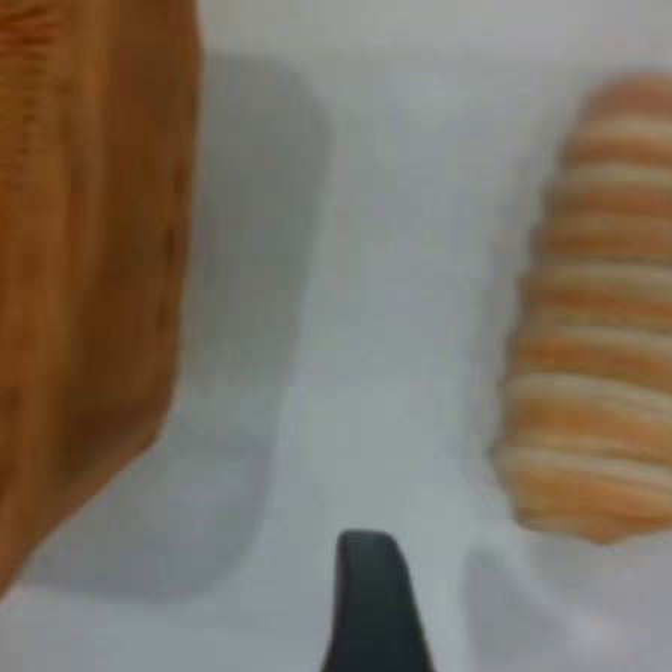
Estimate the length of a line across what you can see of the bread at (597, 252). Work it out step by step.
True span: about 12.8 cm
Edge pixels: (597, 95), (597, 541)
Span in pixels = 541 - 95 = 446 px
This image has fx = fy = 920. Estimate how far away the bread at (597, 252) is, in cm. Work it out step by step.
Distance = focal length * true span / span in pixels = 920 * 12.8 / 446 = 26.4 cm
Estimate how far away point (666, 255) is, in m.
0.251
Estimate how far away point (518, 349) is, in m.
0.264
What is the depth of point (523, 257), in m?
0.305
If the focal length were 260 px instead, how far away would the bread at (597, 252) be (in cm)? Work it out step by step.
Distance = focal length * true span / span in pixels = 260 * 12.8 / 446 = 7.5 cm
